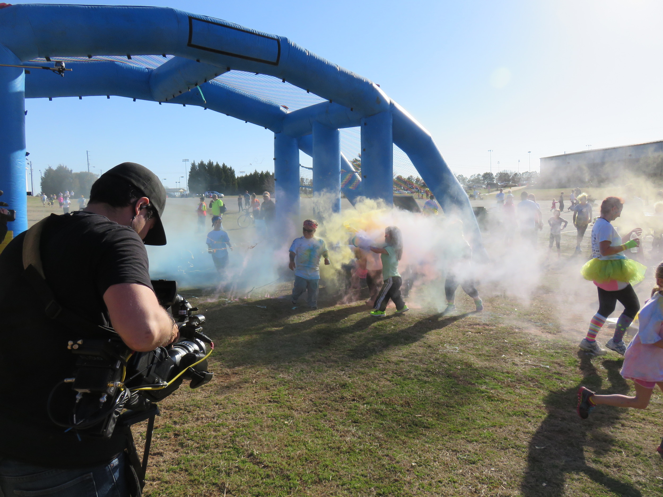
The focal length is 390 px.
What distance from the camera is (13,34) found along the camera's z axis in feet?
17.1

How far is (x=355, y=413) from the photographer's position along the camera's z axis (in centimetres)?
361

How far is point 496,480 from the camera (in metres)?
2.76

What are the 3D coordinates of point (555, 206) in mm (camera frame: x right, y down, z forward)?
(14858, -2815, 25984)

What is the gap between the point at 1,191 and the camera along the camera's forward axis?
527 cm

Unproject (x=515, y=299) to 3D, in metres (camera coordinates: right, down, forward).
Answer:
(3.59, 1.00, 7.66)

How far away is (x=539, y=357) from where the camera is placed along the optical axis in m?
4.86

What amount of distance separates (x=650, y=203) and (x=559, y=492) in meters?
11.8

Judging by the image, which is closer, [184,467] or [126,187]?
[126,187]

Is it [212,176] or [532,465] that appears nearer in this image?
[532,465]

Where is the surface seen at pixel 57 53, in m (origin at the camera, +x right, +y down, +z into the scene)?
(-3.91, -2.79, 5.59)

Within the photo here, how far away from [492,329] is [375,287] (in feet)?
8.12

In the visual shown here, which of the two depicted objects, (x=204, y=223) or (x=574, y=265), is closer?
(x=574, y=265)

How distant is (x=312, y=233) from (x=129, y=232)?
19.7 feet

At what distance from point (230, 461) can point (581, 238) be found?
12.4m

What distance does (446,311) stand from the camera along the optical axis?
693cm

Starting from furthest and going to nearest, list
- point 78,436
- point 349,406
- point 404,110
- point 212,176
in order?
point 212,176 > point 404,110 > point 349,406 > point 78,436

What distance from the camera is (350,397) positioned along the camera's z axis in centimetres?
388

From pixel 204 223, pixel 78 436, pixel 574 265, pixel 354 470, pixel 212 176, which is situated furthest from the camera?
pixel 212 176

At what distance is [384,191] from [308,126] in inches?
130

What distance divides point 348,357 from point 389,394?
1.00 m

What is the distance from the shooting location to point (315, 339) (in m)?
5.55

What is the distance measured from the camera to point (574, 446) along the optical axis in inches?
123
